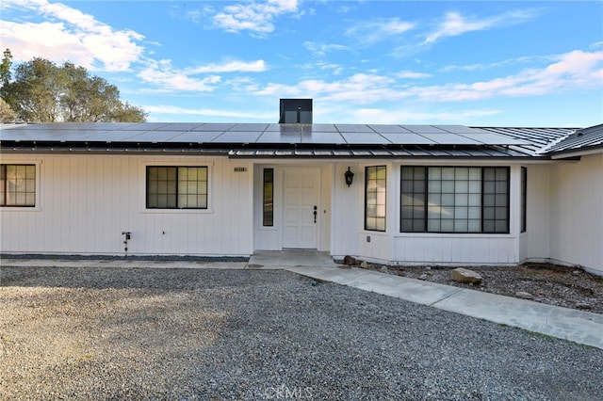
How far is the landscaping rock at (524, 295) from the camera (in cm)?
553.9
